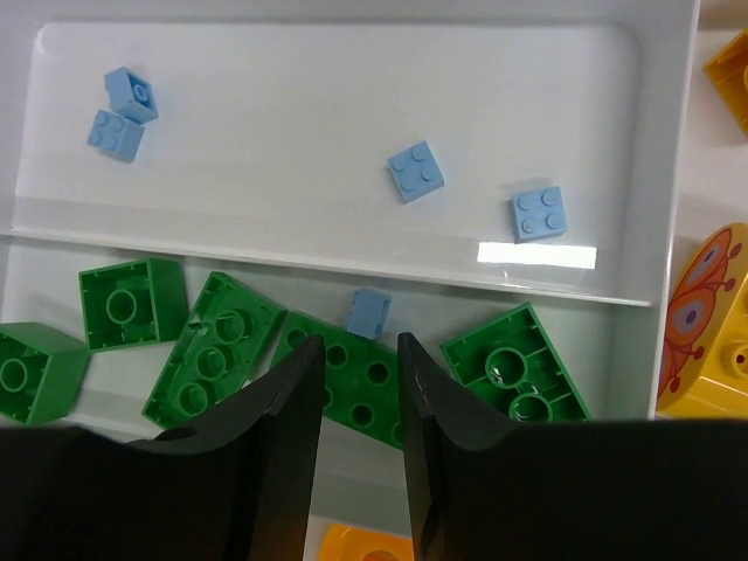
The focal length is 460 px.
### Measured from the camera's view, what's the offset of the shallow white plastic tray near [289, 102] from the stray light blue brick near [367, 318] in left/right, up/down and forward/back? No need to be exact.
Left 32 millimeters, up 86 millimeters, forward 23 millimeters.

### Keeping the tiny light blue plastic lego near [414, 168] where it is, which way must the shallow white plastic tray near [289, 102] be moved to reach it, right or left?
Right.

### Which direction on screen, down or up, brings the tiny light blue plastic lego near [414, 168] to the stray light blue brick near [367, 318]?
Down.

